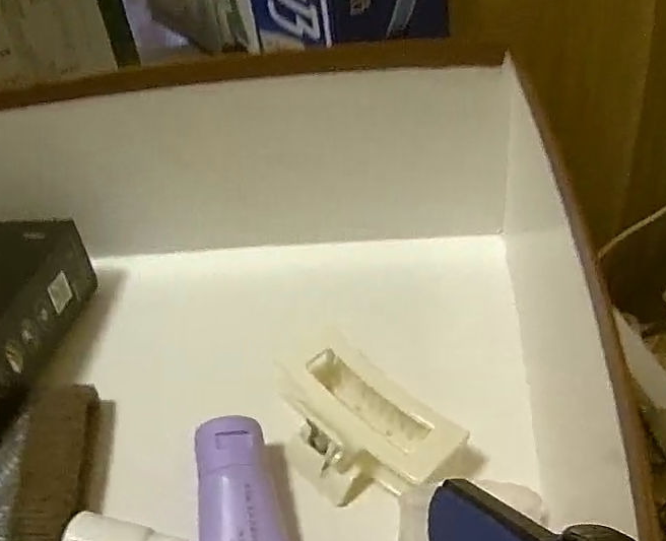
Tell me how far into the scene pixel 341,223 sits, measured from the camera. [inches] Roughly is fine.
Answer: The camera is 16 inches from pixel 341,223.
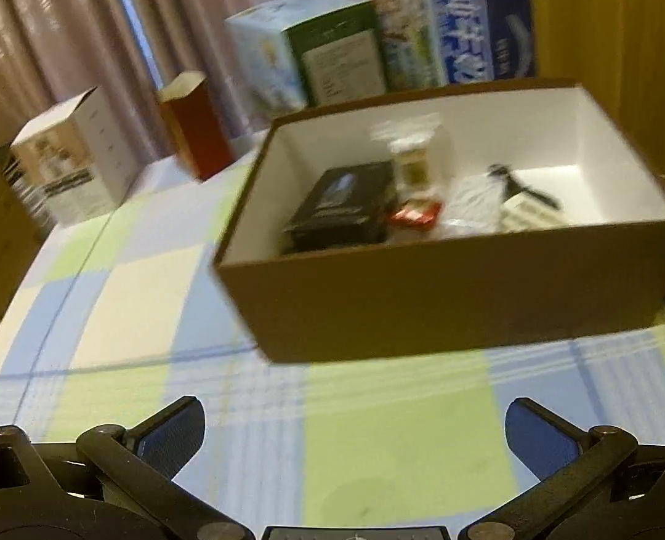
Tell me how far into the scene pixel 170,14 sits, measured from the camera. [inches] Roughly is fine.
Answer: The camera is 50 inches from pixel 170,14.
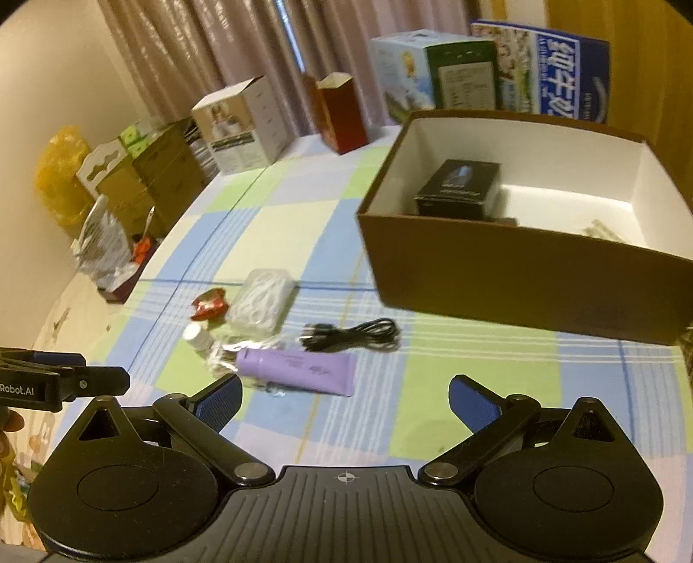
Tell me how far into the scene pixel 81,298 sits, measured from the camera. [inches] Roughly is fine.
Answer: The camera is 44 inches from pixel 81,298.
